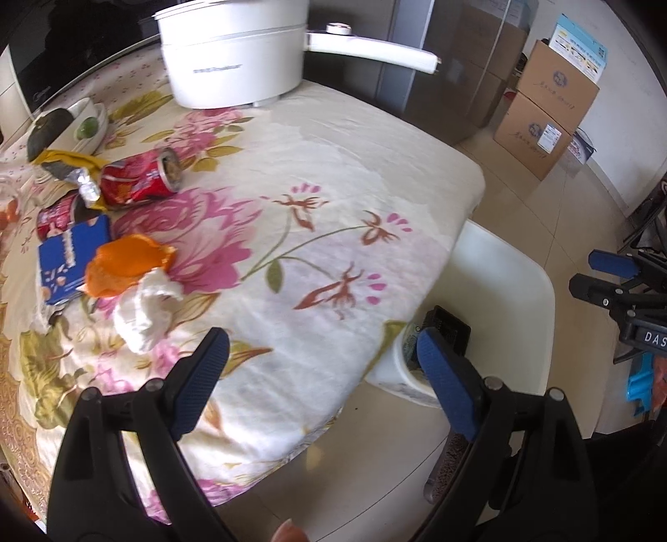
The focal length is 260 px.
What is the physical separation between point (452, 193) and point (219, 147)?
26.6 centimetres

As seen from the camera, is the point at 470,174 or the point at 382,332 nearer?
the point at 382,332

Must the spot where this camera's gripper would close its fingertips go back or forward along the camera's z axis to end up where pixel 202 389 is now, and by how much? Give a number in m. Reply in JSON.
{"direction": "back", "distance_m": 0.051}

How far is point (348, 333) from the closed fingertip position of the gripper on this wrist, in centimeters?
4.2

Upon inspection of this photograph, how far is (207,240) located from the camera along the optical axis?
0.640 feet

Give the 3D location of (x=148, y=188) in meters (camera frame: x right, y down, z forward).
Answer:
(-0.157, -0.067, 0.186)

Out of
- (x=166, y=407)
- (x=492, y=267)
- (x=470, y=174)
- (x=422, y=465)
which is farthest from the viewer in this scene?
(x=422, y=465)

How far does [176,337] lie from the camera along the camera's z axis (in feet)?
0.512

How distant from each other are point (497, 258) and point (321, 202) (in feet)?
0.868

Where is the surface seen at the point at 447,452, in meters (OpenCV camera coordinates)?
(0.244, 0.371, 0.353)

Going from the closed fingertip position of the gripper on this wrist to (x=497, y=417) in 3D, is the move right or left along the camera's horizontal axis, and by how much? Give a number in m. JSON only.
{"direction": "right", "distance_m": 0.051}

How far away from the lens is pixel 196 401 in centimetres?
7.3

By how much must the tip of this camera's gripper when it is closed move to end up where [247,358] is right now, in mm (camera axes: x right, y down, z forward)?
(-48, 27, 23)

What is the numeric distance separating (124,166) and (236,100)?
0.573 ft

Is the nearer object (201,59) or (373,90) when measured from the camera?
(201,59)

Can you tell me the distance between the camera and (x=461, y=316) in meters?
0.436

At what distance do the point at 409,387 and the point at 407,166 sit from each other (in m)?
0.228

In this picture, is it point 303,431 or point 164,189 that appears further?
point 164,189

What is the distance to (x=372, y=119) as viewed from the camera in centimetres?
30.7

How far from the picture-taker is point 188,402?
0.068m

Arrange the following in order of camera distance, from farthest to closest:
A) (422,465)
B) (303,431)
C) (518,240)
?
1. (518,240)
2. (422,465)
3. (303,431)

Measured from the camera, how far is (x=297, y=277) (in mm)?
185

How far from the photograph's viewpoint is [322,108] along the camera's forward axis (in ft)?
1.026

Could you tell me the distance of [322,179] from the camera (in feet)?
0.781

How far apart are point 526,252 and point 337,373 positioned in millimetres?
788

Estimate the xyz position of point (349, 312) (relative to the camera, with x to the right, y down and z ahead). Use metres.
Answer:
(0.019, 0.034, 0.173)

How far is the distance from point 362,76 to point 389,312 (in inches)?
19.05
